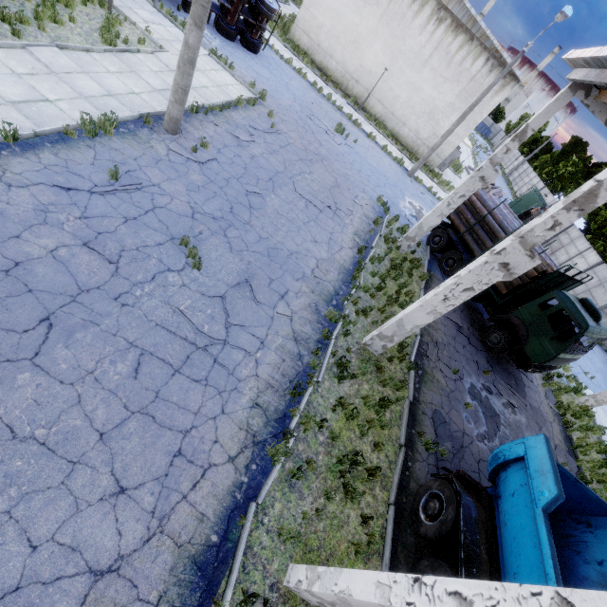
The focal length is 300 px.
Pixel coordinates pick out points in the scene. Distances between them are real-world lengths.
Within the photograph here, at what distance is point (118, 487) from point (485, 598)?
4.88 meters

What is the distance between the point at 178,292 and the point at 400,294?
8.45 meters

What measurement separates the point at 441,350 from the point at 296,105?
52.6 feet

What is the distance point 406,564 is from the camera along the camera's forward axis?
252 inches

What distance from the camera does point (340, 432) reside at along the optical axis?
289 inches

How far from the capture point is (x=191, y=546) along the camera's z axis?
4734 millimetres

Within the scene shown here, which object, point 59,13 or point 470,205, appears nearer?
point 59,13

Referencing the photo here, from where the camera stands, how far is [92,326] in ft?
18.7

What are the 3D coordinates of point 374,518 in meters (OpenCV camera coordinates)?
(1.45, 4.40, 6.22)

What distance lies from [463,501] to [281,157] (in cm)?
1340

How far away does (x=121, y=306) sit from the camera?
6180mm

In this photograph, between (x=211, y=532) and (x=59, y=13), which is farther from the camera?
(x=59, y=13)

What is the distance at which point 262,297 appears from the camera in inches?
326

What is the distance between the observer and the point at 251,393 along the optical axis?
6656mm

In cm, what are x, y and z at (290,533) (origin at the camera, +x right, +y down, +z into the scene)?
(-23, 411, 543)

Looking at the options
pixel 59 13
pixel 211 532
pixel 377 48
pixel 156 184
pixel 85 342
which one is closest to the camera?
pixel 211 532

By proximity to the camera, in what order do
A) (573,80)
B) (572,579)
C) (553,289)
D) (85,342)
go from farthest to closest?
1. (553,289)
2. (573,80)
3. (572,579)
4. (85,342)

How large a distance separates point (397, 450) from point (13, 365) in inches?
324

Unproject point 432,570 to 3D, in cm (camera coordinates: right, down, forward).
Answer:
(248, 515, 586)

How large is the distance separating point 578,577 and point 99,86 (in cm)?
1725

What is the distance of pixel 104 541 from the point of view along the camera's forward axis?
14.0 feet

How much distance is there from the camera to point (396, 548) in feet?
21.3

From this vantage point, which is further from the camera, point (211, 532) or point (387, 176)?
point (387, 176)
